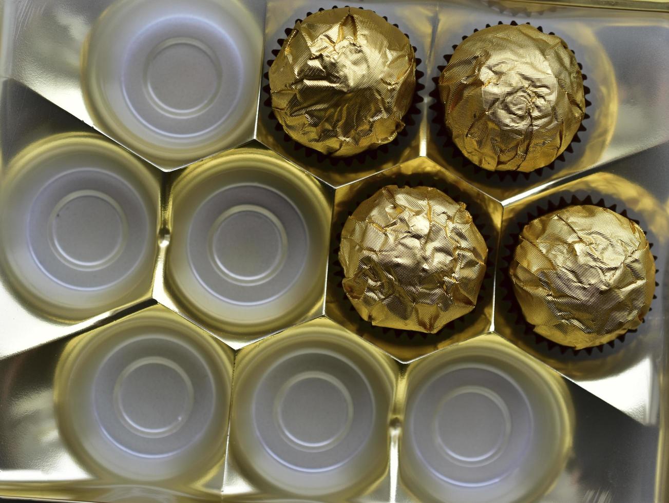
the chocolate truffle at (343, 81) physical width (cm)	3.0
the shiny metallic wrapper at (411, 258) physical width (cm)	3.1
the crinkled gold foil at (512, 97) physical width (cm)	3.0
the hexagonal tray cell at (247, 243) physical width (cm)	3.7
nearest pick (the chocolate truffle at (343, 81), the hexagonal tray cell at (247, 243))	chocolate truffle
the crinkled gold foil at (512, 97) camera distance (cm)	17.2
